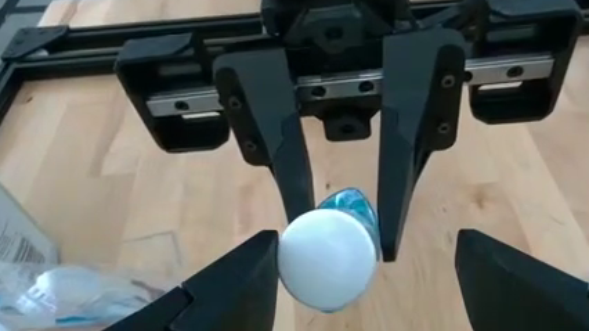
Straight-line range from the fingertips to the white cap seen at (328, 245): 15 millimeters.
